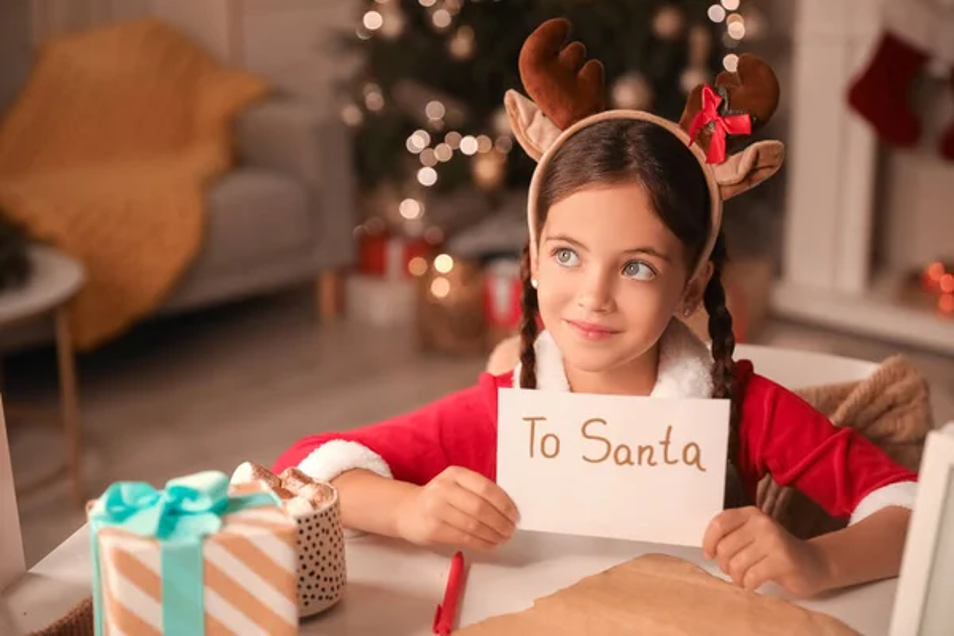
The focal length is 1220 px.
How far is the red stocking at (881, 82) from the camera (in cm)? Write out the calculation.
Opposite edges: (887, 31), (887, 143)
Real size ≈ 30.1 cm
Size in pixels = 143 − 31 = 112 px
Distance = focal length × real size ÷ size in pixels = 1220 × 30.1 ÷ 112 = 327.9 cm
